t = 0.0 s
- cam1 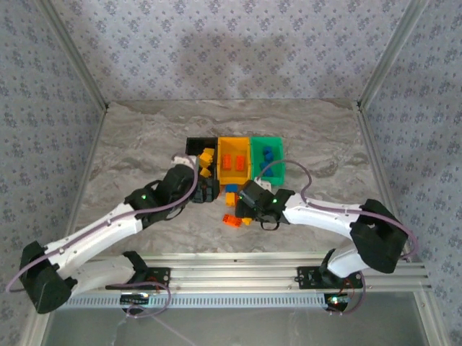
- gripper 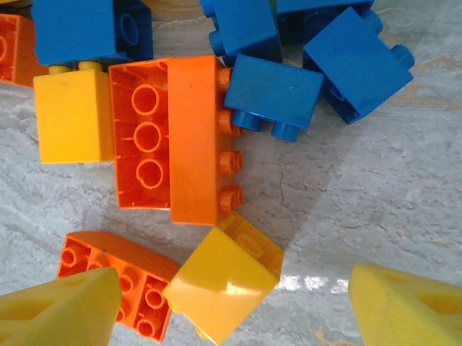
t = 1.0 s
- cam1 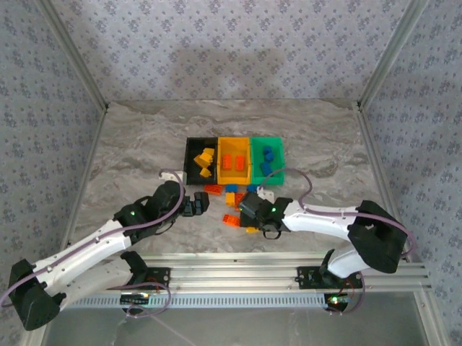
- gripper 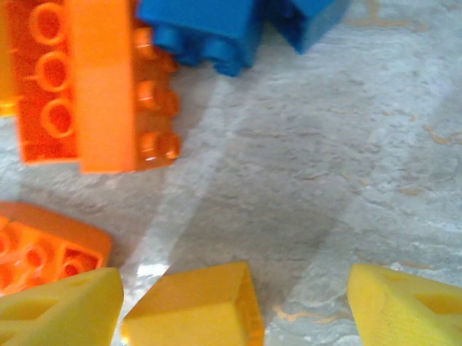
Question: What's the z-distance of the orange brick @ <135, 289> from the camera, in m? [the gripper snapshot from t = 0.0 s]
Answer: 0.131 m

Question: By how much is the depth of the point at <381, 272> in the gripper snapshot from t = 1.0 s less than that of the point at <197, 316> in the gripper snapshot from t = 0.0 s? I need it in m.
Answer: 0.030 m

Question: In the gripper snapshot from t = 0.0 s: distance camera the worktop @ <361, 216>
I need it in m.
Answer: 0.124 m

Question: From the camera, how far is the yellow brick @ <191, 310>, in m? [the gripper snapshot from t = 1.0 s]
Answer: 0.084 m

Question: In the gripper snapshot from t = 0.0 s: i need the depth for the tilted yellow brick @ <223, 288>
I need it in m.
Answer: 0.108 m

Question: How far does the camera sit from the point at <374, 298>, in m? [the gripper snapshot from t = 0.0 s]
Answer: 0.079 m

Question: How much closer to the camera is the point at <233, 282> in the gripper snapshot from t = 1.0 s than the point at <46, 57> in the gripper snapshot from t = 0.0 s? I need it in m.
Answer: 0.024 m

